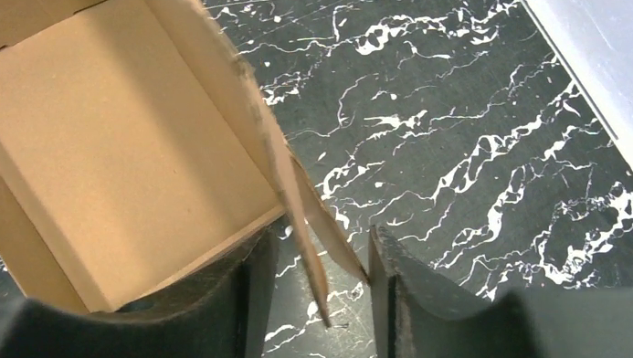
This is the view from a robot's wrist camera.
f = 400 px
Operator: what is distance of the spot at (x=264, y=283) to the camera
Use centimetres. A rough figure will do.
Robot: 12 cm.
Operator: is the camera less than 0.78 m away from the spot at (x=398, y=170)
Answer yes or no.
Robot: Yes.
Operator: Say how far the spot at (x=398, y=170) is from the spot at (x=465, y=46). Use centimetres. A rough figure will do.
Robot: 16 cm.
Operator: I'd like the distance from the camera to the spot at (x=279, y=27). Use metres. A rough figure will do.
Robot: 0.39 m.
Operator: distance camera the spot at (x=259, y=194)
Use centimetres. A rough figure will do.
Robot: 35 cm.
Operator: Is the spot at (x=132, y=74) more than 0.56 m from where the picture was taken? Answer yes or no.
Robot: No.
